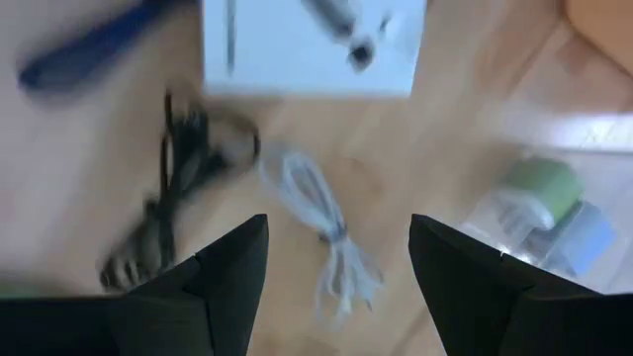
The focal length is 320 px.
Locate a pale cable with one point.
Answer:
(331, 232)

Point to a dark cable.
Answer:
(178,188)

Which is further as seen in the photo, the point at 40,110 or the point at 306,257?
the point at 306,257

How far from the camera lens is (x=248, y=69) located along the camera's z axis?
155 mm

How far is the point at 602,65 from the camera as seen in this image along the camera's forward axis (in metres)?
0.236

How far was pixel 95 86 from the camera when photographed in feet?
0.507

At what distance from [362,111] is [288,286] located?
0.123 meters

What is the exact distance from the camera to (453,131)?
21.6cm

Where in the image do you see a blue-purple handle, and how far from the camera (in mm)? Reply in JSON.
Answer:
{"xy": [89, 49], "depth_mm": 147}

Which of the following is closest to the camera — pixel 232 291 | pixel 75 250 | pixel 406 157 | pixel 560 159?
pixel 232 291

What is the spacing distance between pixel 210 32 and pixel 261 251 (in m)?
0.105

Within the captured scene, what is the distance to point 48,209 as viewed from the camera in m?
0.163

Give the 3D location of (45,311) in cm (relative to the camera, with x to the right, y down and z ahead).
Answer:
(-3.0, 1.5, 3.5)

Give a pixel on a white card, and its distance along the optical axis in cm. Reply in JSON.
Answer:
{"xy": [308, 44], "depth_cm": 15.8}

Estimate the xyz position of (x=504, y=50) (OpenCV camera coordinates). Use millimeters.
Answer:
(125, -84, 210)

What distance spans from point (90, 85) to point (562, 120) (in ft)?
1.006

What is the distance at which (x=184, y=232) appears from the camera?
0.185 m

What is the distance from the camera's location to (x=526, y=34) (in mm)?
212

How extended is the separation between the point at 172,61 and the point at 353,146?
0.110 metres

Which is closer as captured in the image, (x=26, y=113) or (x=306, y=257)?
(x=26, y=113)

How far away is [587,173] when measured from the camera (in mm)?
262
